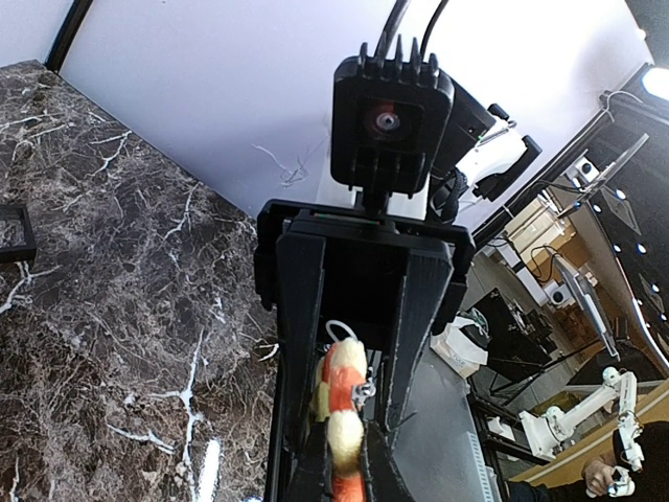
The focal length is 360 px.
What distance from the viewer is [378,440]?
0.254 feet

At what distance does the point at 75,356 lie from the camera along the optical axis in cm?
28.4

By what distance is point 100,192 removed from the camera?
0.45 m

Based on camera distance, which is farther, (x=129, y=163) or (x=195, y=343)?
(x=129, y=163)

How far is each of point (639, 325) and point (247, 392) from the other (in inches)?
247.96

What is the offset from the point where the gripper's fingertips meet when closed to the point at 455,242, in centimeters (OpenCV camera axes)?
(5.8, -5.7, 7.4)

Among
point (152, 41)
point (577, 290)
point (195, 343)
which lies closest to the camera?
point (195, 343)

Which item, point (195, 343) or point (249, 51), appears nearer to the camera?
point (195, 343)

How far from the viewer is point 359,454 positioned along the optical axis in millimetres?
76

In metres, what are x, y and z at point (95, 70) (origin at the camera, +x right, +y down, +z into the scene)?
(-0.494, -0.375, 0.578)

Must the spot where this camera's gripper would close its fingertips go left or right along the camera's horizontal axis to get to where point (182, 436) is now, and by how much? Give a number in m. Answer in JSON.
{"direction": "left", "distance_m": 0.154}

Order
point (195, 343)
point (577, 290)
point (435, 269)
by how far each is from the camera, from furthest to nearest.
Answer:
point (577, 290) > point (195, 343) > point (435, 269)

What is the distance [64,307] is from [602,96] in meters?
1.02

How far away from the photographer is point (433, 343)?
849 mm

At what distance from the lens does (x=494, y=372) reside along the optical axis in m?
3.19

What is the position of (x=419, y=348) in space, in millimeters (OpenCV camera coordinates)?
(31, 35, 120)

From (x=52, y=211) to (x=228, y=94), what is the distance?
395 mm

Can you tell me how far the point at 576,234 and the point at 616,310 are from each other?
144.8cm

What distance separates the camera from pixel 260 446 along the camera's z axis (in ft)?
1.21

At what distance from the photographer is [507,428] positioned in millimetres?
814

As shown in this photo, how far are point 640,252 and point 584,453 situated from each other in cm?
384.8

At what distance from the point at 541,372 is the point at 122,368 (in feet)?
11.50

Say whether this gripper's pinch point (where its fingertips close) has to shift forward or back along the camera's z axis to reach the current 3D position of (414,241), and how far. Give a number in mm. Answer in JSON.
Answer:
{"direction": "forward", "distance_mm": 59}

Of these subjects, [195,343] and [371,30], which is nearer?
[195,343]

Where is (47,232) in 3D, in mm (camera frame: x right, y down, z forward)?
(-341, -19, 339)

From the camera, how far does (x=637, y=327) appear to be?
4.15 meters

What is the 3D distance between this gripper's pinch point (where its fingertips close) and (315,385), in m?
0.02
